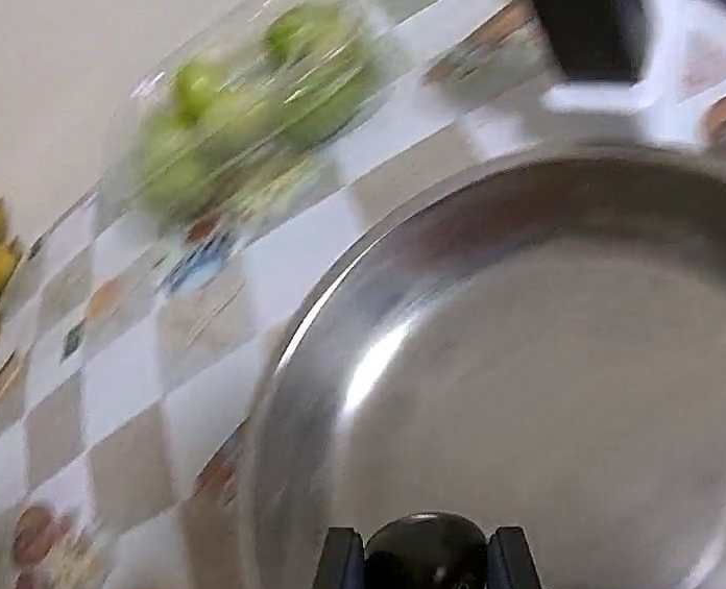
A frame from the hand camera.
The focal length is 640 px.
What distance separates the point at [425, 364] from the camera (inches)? Around 9.8in.
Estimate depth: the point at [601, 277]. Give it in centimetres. Around 22.8cm.
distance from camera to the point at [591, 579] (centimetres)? Around 17.9cm.
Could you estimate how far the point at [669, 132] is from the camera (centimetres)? Around 24.6cm.
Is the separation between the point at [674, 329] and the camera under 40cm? Yep.
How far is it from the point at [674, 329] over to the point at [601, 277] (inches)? Around 1.4in.
